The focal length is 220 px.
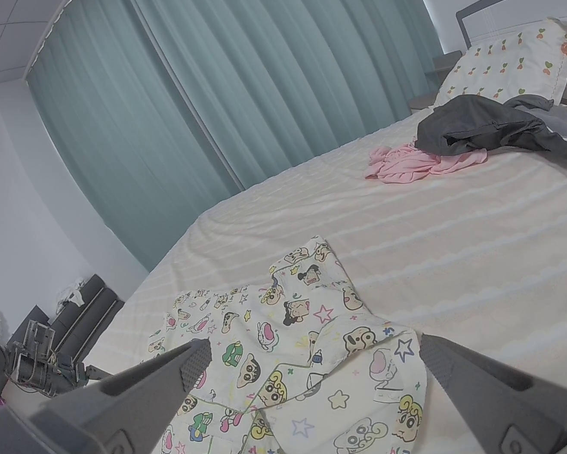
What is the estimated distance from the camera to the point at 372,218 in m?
0.457

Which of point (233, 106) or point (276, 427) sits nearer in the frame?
point (276, 427)

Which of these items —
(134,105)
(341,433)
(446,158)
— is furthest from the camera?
(134,105)

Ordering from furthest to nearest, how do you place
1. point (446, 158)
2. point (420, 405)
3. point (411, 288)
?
point (446, 158)
point (411, 288)
point (420, 405)

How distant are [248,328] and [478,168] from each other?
23.35 inches

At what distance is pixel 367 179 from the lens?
0.635 meters

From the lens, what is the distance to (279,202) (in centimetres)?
89.0

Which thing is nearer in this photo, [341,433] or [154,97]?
[341,433]

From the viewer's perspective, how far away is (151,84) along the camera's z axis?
1355 mm

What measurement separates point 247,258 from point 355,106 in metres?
1.215

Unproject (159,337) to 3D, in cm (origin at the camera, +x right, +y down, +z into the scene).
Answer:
(-32.7, 28.1, 50.6)

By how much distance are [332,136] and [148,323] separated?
141.6cm

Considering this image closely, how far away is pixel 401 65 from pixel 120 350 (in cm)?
203.1

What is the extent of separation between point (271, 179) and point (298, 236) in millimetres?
817

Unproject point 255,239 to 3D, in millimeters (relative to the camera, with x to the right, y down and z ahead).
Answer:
(-89, 39, 699)

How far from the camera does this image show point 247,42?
1.164 metres

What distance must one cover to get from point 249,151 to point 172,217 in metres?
0.980

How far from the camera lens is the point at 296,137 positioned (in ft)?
4.723

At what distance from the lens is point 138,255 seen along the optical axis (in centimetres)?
231.9

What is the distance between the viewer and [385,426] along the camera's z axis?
0.155 metres

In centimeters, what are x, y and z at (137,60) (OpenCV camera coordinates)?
(-112.0, -122.4, 126.6)

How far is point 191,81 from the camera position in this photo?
1.330 m
